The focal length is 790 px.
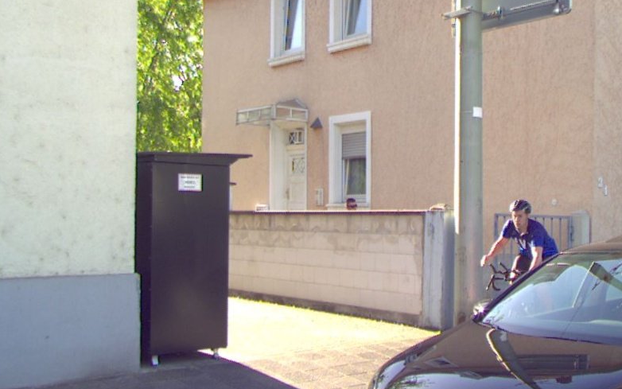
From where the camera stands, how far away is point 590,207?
12013mm

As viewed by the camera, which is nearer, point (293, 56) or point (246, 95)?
point (293, 56)

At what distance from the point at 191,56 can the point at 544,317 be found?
88.6 feet

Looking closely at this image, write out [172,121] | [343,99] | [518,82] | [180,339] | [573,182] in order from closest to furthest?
[180,339]
[573,182]
[518,82]
[343,99]
[172,121]

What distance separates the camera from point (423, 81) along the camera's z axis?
1483 centimetres

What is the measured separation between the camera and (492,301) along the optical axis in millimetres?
4619

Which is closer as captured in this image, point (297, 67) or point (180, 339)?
point (180, 339)

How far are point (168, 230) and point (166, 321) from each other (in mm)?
834

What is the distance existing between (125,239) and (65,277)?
0.65m

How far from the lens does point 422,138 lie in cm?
1485

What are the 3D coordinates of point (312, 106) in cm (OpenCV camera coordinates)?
(4, -186, 1749)

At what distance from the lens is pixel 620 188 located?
40.7 feet

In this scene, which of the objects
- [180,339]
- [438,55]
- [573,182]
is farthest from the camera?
[438,55]

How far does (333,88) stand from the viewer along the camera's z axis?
16940 mm

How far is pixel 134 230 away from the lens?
765cm

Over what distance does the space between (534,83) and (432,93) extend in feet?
7.41

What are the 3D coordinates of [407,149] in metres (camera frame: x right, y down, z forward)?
(1.86, -0.81, 15.17)

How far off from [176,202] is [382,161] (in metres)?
8.67

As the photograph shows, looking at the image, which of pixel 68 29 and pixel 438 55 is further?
pixel 438 55

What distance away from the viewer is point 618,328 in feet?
17.2

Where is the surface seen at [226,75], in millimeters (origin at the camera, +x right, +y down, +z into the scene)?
(-2161, -2914, 20310)

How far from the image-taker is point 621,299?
17.7 feet

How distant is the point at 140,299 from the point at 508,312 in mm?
3825
